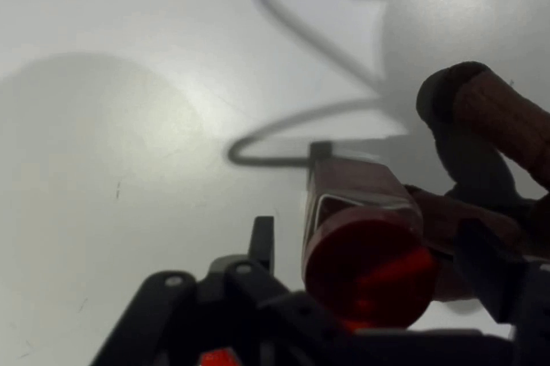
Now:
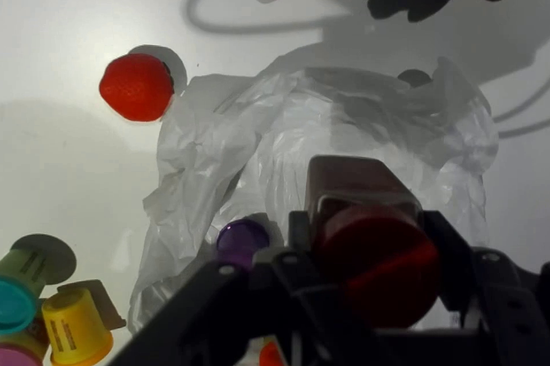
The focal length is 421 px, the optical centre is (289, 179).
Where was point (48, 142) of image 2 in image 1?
hidden
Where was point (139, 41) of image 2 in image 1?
hidden
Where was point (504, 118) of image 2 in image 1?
out of view
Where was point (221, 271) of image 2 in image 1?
on the gripper
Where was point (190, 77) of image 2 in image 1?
hidden
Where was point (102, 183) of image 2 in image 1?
out of view
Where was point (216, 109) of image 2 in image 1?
out of view
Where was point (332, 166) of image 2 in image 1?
moved
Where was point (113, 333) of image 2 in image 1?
out of view
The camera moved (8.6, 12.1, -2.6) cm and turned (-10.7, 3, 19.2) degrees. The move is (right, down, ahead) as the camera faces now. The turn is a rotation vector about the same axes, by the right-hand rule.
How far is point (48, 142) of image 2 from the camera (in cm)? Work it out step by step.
Same point in image 1: hidden, so can't triangulate
Estimated depth ≈ 32.0 cm
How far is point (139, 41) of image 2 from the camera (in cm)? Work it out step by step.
Same point in image 1: hidden, so can't triangulate
Estimated depth ≈ 29.8 cm
